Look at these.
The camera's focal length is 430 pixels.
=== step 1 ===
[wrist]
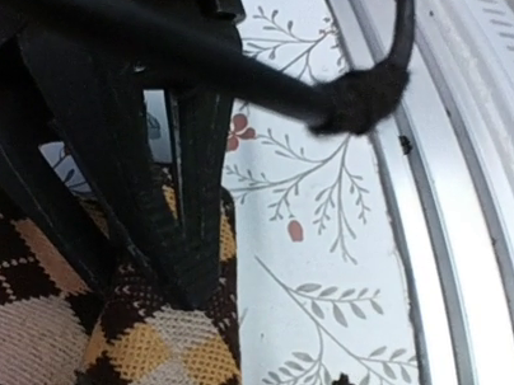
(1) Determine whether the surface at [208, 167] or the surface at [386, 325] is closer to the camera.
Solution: surface at [208, 167]
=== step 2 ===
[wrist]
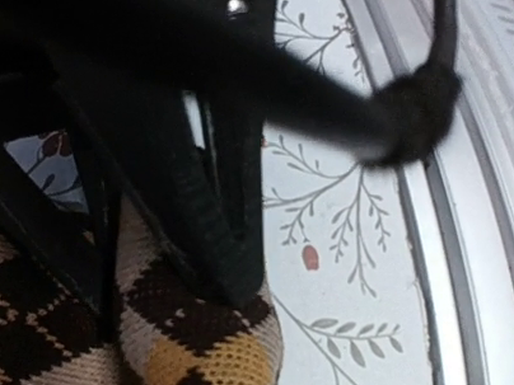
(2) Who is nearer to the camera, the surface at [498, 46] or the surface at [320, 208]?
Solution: surface at [320, 208]
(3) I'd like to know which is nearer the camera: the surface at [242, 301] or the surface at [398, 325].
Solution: surface at [242, 301]
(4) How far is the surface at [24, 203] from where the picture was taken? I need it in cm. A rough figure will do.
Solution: 9
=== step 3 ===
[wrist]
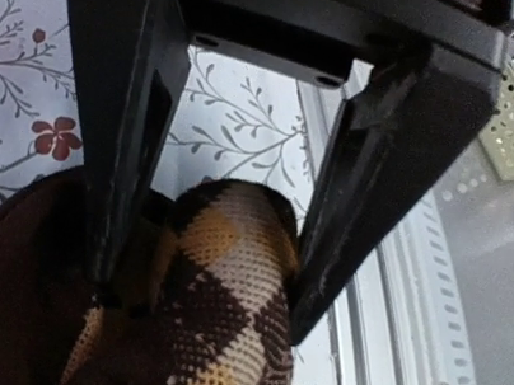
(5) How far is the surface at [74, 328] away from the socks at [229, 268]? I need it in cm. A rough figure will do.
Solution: 4
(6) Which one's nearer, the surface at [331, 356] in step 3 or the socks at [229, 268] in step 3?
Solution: socks at [229, 268] in step 3
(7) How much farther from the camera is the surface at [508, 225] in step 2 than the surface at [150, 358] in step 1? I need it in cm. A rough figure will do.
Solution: 6
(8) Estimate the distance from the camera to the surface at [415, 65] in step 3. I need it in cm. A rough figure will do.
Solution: 8
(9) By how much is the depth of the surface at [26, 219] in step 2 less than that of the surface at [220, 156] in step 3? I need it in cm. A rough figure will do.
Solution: 9
